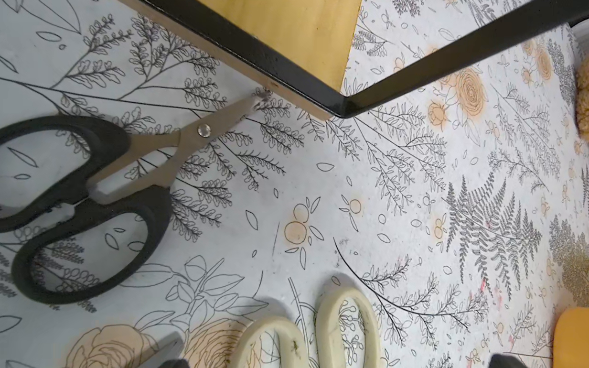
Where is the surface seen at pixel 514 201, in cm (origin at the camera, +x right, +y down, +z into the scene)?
(20.6, 1.6, 27.9)

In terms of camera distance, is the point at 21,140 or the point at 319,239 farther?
the point at 319,239

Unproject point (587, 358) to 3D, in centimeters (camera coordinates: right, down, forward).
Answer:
(25.9, 14.4, 25.4)

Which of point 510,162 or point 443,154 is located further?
point 510,162

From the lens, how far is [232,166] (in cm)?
15.5

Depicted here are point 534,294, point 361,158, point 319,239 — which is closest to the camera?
point 319,239

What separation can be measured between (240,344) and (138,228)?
0.061 metres

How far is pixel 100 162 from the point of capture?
12.5 centimetres

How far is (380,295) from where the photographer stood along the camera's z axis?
0.190 m

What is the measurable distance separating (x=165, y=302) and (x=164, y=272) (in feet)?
0.036

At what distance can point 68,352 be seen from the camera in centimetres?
12.0

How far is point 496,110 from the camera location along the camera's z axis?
0.921ft

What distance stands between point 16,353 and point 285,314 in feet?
0.316

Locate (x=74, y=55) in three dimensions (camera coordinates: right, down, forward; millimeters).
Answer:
(-80, -45, 131)

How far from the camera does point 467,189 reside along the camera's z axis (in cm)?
24.5

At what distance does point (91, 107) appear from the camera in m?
0.132

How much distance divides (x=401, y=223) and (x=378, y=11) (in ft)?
0.445

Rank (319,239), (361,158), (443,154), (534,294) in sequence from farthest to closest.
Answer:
(534,294)
(443,154)
(361,158)
(319,239)

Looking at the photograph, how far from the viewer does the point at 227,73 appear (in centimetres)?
15.9

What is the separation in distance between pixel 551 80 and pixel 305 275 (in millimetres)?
386

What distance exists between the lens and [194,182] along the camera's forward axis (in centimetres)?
14.6

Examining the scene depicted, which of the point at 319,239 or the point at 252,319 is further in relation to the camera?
the point at 319,239

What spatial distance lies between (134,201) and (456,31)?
269mm
